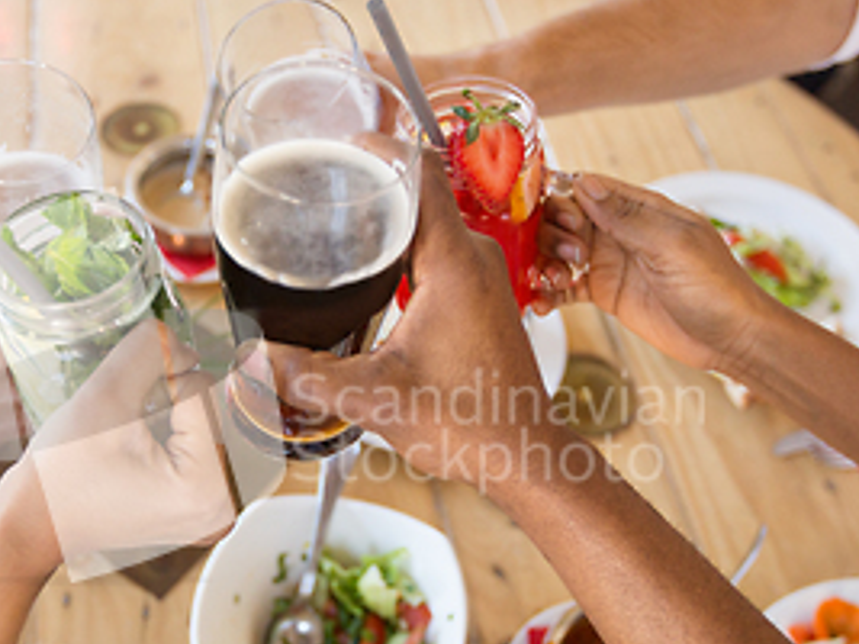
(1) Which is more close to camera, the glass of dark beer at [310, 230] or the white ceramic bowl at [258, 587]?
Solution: The glass of dark beer
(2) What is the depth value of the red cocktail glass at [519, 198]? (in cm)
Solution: 60.6 cm
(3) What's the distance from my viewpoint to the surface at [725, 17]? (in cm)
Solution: 88.3 cm
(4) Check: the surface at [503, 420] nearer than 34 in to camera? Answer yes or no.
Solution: Yes
